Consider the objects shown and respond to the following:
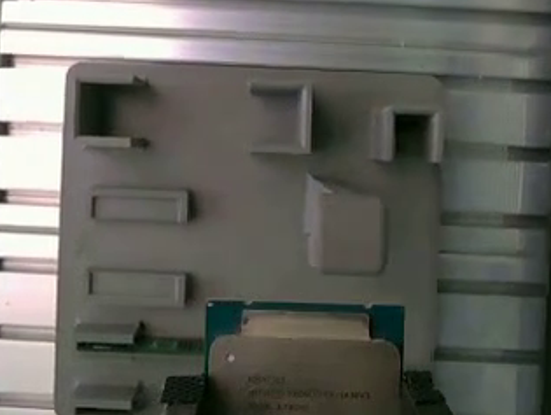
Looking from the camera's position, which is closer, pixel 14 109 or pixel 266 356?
pixel 266 356

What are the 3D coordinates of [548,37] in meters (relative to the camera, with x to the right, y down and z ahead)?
(0.161, -0.100, 0.403)

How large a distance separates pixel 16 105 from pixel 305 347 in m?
0.306

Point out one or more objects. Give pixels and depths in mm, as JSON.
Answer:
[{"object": "cpu", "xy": [299, 403], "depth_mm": 157}]

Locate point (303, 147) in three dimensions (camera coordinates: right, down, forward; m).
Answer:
(0.014, -0.031, 0.359)

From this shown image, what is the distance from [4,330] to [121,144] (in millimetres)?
145

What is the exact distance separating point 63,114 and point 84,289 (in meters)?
0.099

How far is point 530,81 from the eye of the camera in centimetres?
40.7

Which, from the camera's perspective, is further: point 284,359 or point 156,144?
point 156,144

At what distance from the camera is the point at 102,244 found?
402 mm

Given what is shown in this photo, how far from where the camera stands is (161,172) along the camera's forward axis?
400mm

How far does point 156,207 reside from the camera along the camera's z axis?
1.285ft

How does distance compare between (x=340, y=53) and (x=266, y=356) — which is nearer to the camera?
(x=266, y=356)

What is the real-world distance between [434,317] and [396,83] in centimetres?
13.7

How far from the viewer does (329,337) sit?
0.158m

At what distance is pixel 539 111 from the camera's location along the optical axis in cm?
40.7

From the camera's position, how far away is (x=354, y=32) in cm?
40.1

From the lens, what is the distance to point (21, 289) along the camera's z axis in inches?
16.23
